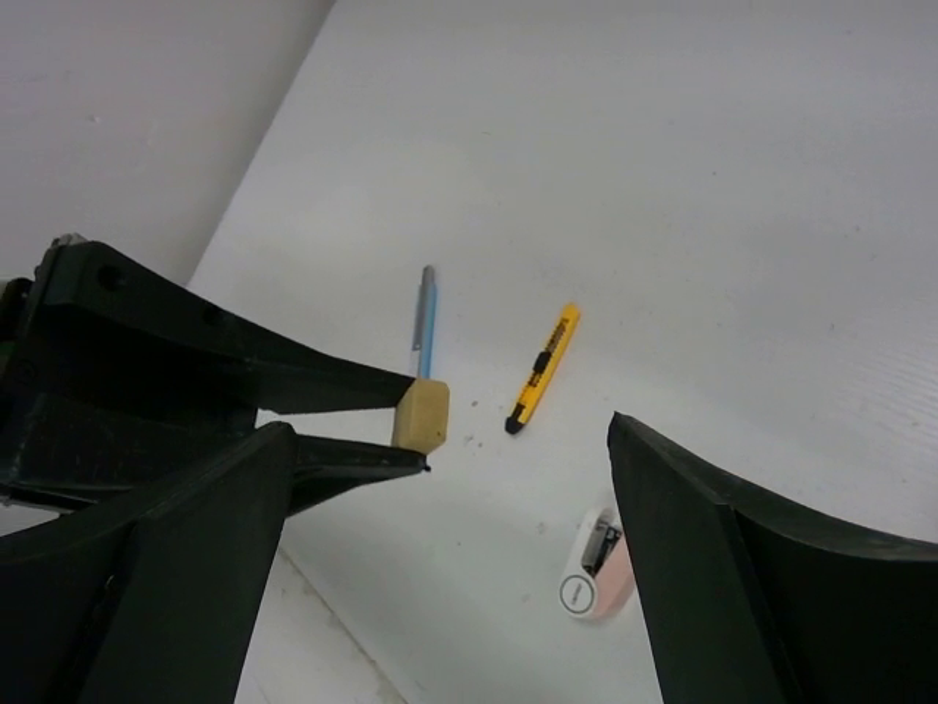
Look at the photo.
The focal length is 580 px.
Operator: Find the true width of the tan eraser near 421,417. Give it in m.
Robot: 0.018
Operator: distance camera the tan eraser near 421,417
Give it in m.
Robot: 0.196
